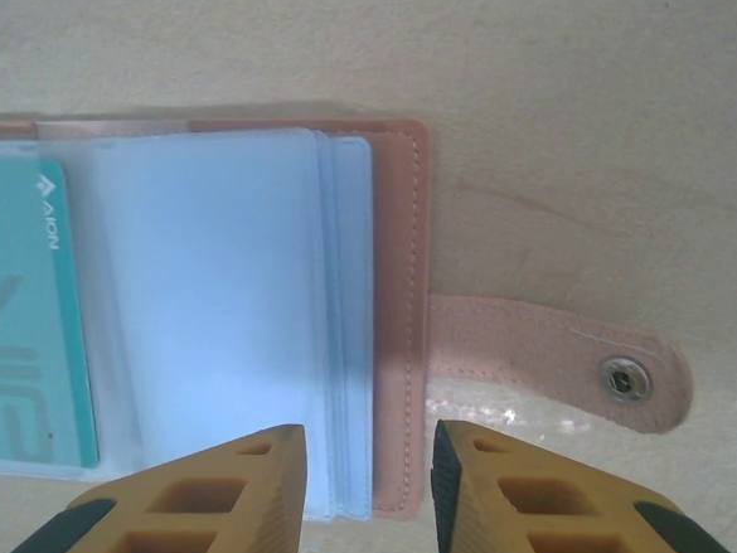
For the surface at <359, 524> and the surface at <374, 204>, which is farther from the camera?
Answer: The surface at <359, 524>.
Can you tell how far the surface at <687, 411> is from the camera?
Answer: 118 mm.
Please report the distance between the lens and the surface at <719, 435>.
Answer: 119 mm.
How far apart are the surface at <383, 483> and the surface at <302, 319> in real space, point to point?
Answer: 52 mm.
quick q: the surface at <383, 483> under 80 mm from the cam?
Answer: Nope.
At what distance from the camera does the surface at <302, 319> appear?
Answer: 123 mm.
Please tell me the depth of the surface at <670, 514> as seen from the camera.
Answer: 61 mm.
